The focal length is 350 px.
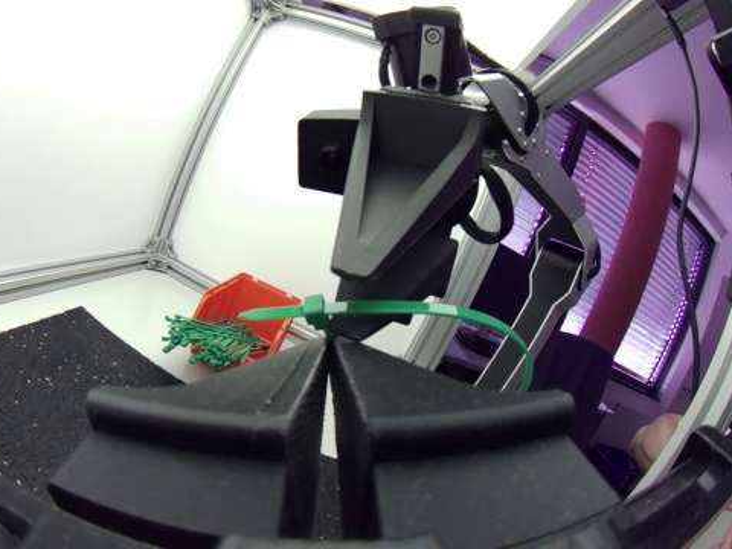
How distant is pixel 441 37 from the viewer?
0.369 feet

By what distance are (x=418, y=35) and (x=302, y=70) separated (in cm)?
75.8

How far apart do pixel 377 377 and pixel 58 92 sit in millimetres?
598

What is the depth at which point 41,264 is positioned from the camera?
0.42 metres

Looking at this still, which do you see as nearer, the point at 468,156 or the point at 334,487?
the point at 468,156

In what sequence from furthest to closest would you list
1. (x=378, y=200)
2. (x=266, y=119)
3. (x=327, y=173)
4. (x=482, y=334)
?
(x=482, y=334) → (x=266, y=119) → (x=327, y=173) → (x=378, y=200)

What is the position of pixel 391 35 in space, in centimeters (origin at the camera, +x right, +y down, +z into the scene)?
(1.9, -14.6, 17.7)

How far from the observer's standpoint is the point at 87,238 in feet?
1.77

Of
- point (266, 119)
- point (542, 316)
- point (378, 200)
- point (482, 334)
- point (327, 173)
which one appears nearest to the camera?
point (378, 200)

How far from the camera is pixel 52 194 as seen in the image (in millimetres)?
397

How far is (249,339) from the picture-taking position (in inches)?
25.15

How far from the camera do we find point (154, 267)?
76.7cm

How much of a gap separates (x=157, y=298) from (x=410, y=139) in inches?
28.01

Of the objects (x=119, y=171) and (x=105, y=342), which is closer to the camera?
(x=105, y=342)

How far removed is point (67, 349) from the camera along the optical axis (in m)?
0.34

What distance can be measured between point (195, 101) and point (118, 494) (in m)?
0.88

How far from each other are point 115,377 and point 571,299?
0.60 m

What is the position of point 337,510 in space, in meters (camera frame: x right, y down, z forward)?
(-0.026, 0.295, 0.358)

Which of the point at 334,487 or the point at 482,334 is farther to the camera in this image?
the point at 482,334

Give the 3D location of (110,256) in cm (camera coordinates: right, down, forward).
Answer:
(-56.4, -2.9, 61.7)

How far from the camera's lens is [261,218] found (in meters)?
0.80

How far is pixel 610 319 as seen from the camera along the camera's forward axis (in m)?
1.88

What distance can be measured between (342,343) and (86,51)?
0.59 metres
